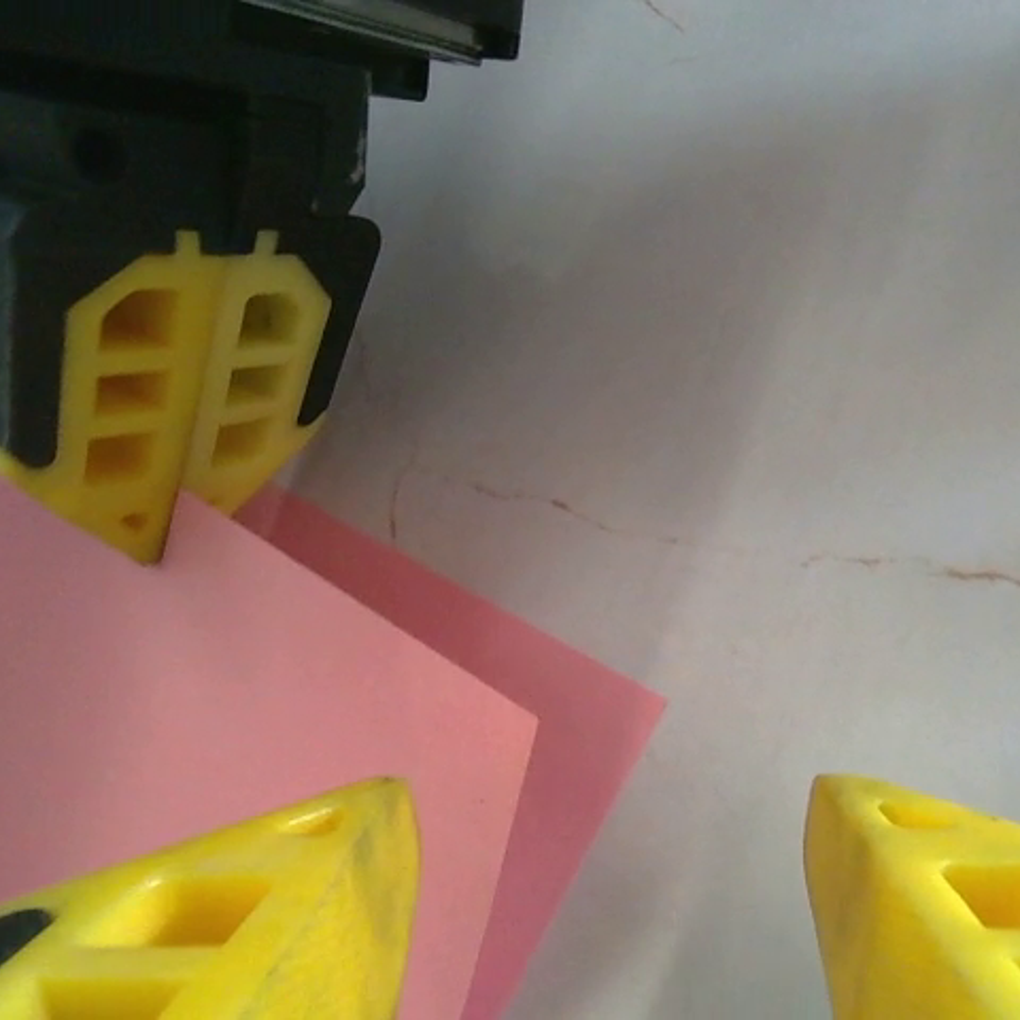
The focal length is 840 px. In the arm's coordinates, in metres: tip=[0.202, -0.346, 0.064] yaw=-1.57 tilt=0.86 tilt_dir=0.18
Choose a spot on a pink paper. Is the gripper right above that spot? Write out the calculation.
Pink paper: at (115, 710)
Where the gripper would land: (669, 832)
Error right in the image ≈ -0.096 m
Error up in the image ≈ 0.021 m
Image right, in the arm's axes = (cos(yaw), sin(yaw)) = (cos(-1.57), sin(-1.57)) = (0.001, -1.000)
Image up, in the arm's axes = (-sin(yaw), cos(yaw)) = (1.000, 0.001)
Move = error right × image right + error up × image up = -0.096 × (0.001, -1.000) + 0.021 × (1.000, 0.001) = (0.021, 0.096) m
Target = tip + move = (0.202, -0.346) + (0.021, 0.096) = (0.223, -0.250) m
Length of the move = √(0.021² + 0.096²) = 0.098 m
Lined up (within 0.02 m)? 0.098 ≥ 0.02, so no
